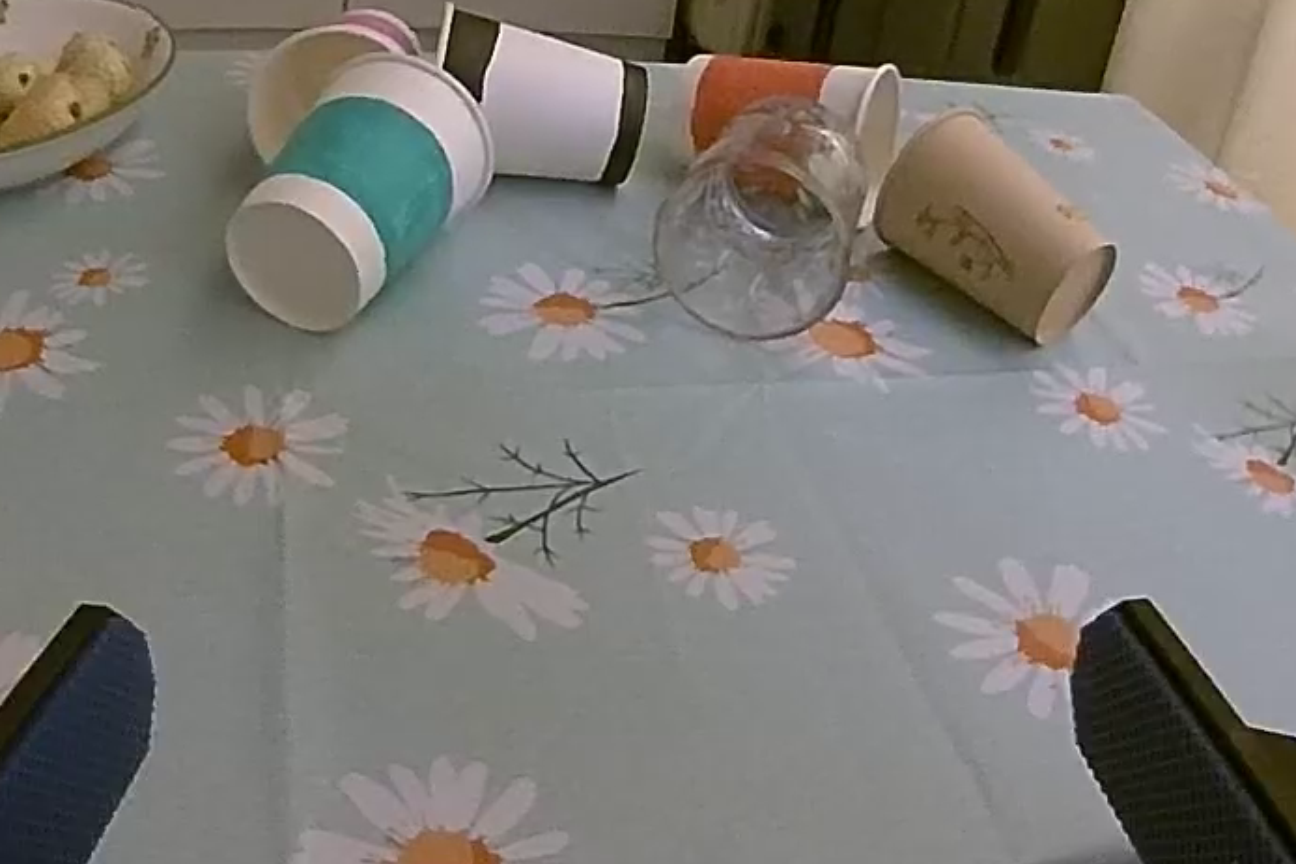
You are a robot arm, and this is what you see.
Which vertical edge of the frame is the closest one to the teal-banded cup at column 381, row 165, left or right? Answer: Left.
Sliding the teal-banded cup at column 381, row 165 toward the tan paper cup at column 962, row 206? Push it left or right, as the camera sees it? Answer: Right.
